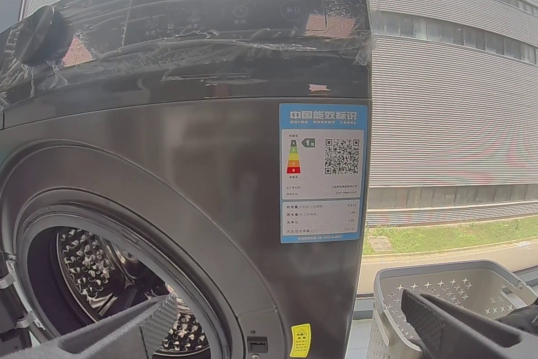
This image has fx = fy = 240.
Query: longest dimension the blue-and-white energy label located at (x=322, y=170)
Report lengths in inches.
Result: Roughly 4.3 in at its longest.
Query: Which object has the greater depth, the small yellow sticker located at (x=299, y=338) or the blue-and-white energy label located at (x=322, y=170)?
Result: The small yellow sticker sits farther back.
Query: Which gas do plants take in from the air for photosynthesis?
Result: Carbon dioxide
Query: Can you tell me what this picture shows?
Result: A dark front-loading washing machine with its door open stands next to a light-coloured laundry basket, with grass and a large building outside and gripper fingers in the foreground.
Query: How much is the width of the blue-and-white energy label located at (x=322, y=170) (inches)?
Result: Just about 2.6 in.
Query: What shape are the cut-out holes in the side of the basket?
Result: Star-like shapes
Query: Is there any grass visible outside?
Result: Yes, there is a strip of green grass outside near the building.
